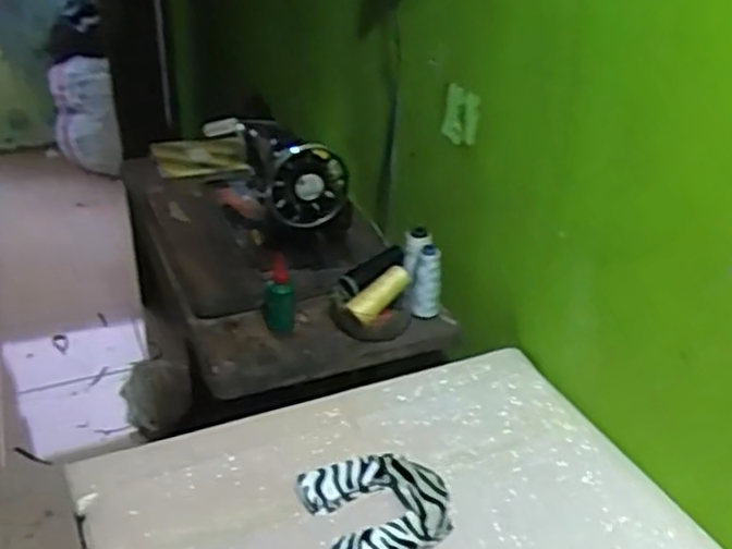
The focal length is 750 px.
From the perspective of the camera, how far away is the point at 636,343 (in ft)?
2.94

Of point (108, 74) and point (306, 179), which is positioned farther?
point (108, 74)

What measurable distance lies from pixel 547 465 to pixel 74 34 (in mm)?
2349

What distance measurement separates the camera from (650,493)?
2.825 ft

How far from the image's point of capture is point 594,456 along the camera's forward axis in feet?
2.95

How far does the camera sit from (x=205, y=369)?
103.9cm

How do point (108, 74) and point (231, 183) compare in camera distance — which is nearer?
point (231, 183)

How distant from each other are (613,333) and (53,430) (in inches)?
60.24

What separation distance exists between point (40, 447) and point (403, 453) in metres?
1.37

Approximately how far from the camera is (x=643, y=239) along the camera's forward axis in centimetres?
84.5

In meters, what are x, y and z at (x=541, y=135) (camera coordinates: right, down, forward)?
(0.236, -0.186, 1.002)

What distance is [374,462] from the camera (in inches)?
33.66

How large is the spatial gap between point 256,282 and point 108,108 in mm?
1866

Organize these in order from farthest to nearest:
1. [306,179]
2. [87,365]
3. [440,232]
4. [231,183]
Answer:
1. [87,365]
2. [231,183]
3. [440,232]
4. [306,179]

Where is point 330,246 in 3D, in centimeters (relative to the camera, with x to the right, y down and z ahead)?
(-6.4, -5.0, 134.1)

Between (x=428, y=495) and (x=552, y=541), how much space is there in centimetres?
13.8

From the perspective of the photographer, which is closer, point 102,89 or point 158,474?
point 158,474

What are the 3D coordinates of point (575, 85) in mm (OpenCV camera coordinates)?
(257, -232, 915)

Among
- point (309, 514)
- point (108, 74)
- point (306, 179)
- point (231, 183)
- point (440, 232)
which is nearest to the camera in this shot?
point (309, 514)

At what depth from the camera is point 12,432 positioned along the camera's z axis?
195.7cm

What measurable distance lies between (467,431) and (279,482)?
0.24 m

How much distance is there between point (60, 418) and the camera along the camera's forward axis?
76.94 inches

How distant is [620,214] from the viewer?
87.3 centimetres
